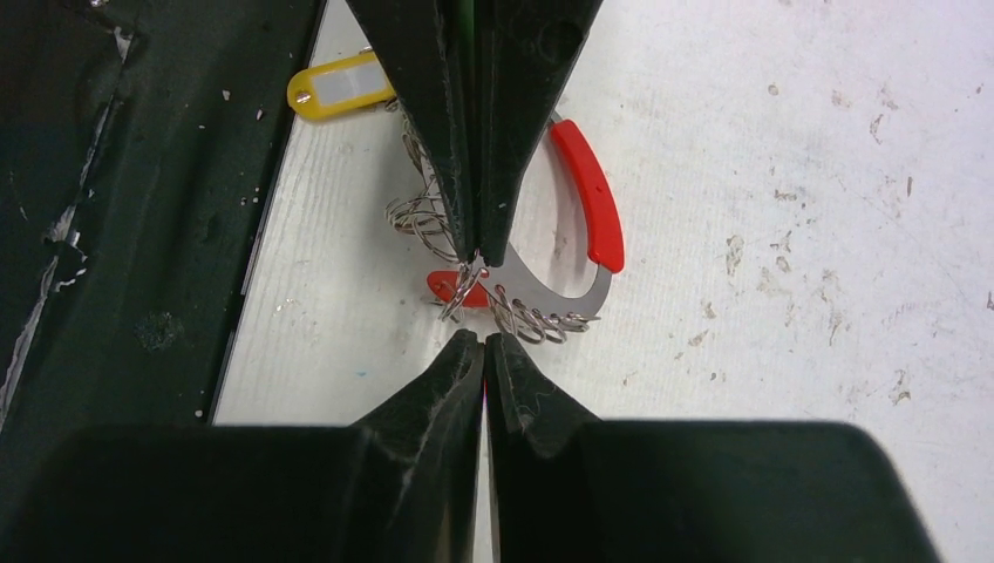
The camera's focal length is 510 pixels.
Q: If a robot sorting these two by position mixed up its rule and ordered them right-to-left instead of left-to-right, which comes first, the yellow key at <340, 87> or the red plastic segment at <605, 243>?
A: The red plastic segment.
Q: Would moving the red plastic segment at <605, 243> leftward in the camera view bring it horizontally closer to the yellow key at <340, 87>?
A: Yes.
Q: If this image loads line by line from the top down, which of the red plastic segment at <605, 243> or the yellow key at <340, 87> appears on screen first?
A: The yellow key.
